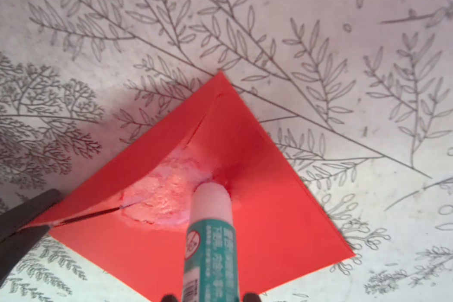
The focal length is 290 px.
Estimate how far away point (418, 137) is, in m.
0.118
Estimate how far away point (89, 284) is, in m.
0.176
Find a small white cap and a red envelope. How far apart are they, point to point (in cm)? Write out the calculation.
Small white cap: at (209, 200), depth ≈ 10.4 cm
Red envelope: at (290, 242), depth ≈ 14.5 cm
Offset across the image ≈ 4.8 cm
Depth offset = 14.5 − 10.4 = 4.1 cm
Straight-line distance = √(offset across the image² + depth offset²) = √(4.8² + 4.1²) = 6.3 cm
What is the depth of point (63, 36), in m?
0.101
